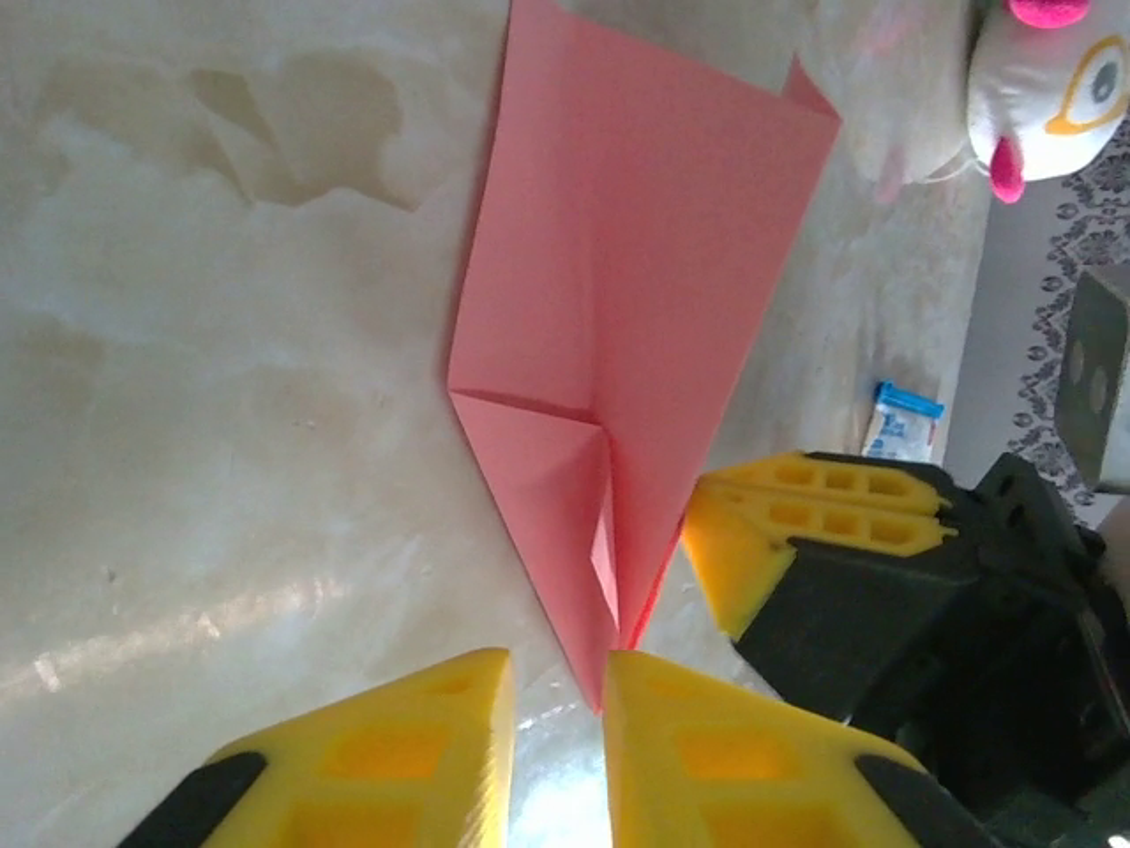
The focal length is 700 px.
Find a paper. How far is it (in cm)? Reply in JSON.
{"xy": [654, 181], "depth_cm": 17.1}
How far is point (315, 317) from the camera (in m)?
0.132
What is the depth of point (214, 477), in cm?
12.3
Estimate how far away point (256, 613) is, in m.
0.135
